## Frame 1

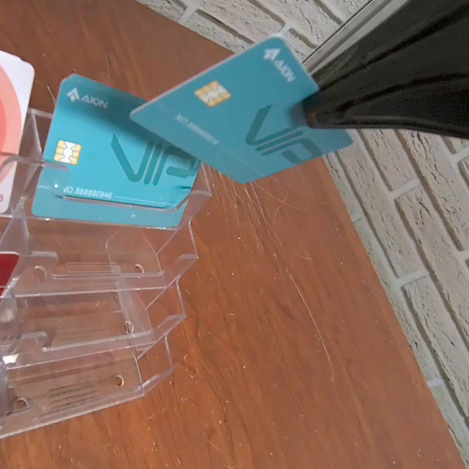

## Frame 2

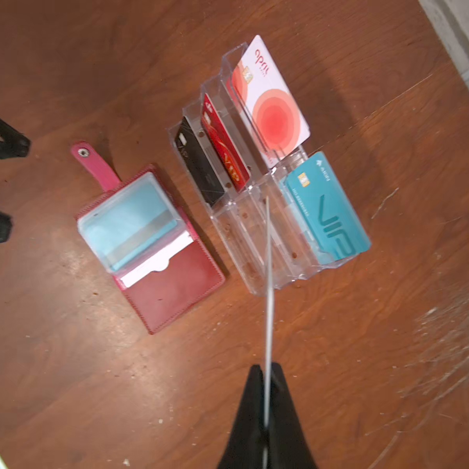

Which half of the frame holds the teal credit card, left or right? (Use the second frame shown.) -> right
